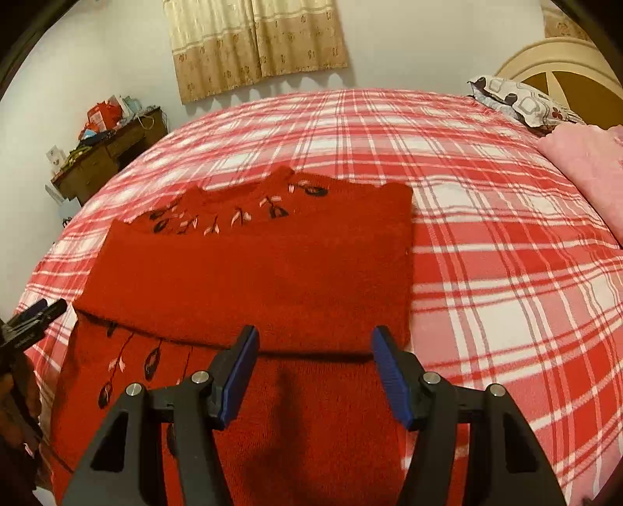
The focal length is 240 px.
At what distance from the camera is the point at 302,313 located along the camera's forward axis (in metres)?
0.159

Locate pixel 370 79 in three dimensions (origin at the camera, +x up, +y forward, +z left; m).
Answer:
(1.526, 1.454, -0.457)

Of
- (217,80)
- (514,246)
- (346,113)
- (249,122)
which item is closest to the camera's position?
(514,246)

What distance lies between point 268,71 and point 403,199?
196.1 centimetres

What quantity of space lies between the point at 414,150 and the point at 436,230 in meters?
0.201

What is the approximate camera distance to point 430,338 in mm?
145

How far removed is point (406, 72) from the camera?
1.336 meters

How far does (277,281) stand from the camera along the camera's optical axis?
17.9 centimetres

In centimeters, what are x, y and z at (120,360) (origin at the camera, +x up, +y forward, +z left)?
(-8.4, 15.0, 17.5)

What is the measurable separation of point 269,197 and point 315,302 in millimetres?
158

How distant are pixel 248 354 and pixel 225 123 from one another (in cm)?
84.3

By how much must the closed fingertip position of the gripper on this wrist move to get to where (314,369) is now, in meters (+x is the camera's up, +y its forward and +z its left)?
(-0.025, 0.005, 0.001)

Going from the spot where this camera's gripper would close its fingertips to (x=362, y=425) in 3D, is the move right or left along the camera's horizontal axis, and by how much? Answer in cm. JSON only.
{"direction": "right", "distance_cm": 2.5}

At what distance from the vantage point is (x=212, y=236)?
237 mm

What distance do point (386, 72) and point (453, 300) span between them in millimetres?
2062

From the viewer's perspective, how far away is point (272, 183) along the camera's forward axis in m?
0.286

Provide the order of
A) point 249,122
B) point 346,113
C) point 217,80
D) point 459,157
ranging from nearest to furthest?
point 459,157
point 346,113
point 249,122
point 217,80

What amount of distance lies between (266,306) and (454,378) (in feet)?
0.452

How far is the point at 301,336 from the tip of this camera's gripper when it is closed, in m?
0.023

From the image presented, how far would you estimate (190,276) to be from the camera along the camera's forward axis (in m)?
0.197

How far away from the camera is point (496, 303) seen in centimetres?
14.8

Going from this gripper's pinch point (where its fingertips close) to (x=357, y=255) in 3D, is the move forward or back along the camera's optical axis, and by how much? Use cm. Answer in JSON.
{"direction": "forward", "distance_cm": 5.1}

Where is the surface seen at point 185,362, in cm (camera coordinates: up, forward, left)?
(-7.0, 14.7, 9.5)

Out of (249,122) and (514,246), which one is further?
(249,122)

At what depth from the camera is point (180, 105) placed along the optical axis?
166.9 cm

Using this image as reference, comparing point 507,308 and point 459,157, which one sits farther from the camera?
point 459,157

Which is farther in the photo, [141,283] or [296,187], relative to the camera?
[296,187]
